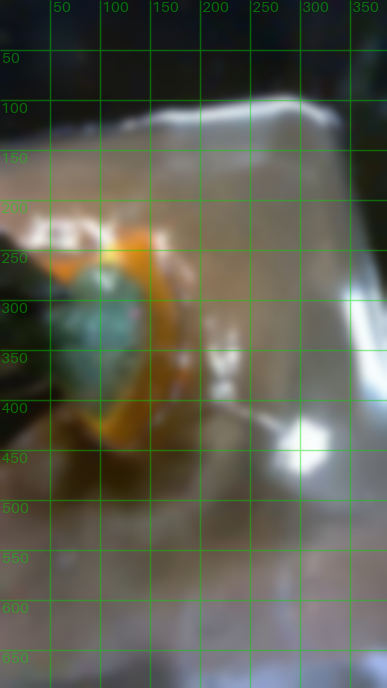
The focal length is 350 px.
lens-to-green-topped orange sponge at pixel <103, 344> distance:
7.4 cm
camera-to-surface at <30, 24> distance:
8.4 cm
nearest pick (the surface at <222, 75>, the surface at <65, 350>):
the surface at <65, 350>
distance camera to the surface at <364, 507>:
8.1 cm
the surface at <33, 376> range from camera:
7.0 cm
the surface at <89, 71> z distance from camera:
9.5 cm
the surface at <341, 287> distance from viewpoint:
9.1 cm
